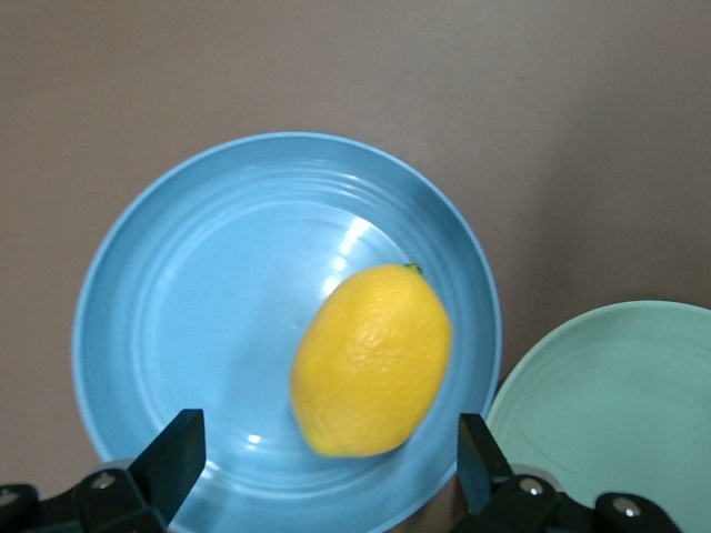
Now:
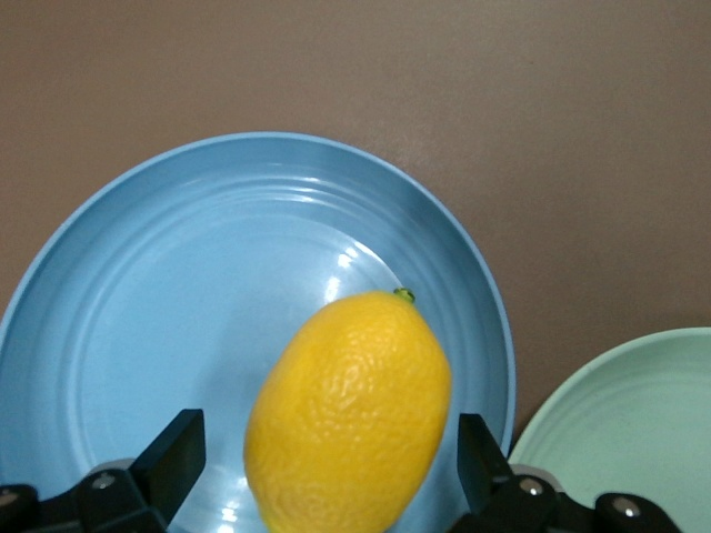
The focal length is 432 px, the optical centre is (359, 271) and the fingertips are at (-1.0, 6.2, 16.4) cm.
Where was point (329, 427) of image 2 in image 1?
[362, 361]
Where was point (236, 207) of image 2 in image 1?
[269, 194]
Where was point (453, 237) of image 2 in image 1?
[453, 223]
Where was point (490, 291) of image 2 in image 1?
[483, 268]
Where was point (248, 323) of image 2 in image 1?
[281, 291]
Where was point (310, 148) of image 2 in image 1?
[334, 146]
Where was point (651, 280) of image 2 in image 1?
[615, 263]
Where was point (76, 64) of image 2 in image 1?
[130, 66]
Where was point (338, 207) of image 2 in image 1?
[356, 196]
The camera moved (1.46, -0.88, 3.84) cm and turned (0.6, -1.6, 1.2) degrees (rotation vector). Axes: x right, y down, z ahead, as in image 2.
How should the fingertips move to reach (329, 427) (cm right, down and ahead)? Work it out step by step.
Same point in image 1: (362, 361)
Lens distortion: small
With the camera's turn undone = (362, 361) rotated by (-0.6, 1.6, -1.2) degrees = (376, 366)
Disparity in y = 366 - 427 = -61 px
Pixels from centre = 366 - 271 = 95 px
Depth = (focal length × move down - pixels from centre × move ahead) / disparity = (432 × (-0.88) - 95 × 3.84) / (-61) = (-380.16 - 364.8) / (-61) = -744.96 / (-61) = 12.2 cm
Right of the camera = (x - centre x) × depth / focal length = (329 - 359) × 12.2 / 432 = -0.8 cm
Down from the camera = (y - centre y) × depth / focal length = (427 - 271) × 12.2 / 432 = 4.4 cm
Offset = (right, down, depth) - fingertips = (-0.8, 4.4, 12.2) - (-1.0, 6.2, 16.4) = (0.2, -1.8, -4.2) cm
Would the fingertips close on that exact spot? no
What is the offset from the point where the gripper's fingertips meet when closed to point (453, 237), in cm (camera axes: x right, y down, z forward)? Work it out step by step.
Same point in image 1: (453, 223)
Lens distortion: small
With the camera's turn undone = (453, 223) rotated by (-0.6, 1.6, -1.2) degrees = (465, 225)
Disparity in x = 465 - 453 = 12 px
Pixels from centre = 465 - 359 = 106 px
Depth = (focal length × move right - pixels from centre × move ahead) / disparity = (432 × 1.46 - 106 × 3.84) / 12 = (630.72 - 407.04) / 12 = 223.68 / 12 = 18.6 cm
Right of the camera = (x - centre x) × depth / focal length = (453 - 359) × 18.6 / 432 = 4.0 cm
Down from the camera = (y - centre y) × depth / focal length = (237 - 271) × 18.6 / 432 = -1.5 cm
Offset = (right, down, depth) - fingertips = (4.0, -1.5, 18.6) - (-1.0, 6.2, 16.4) = (5.0, -7.7, 2.2) cm
Would the fingertips close on that exact spot? no
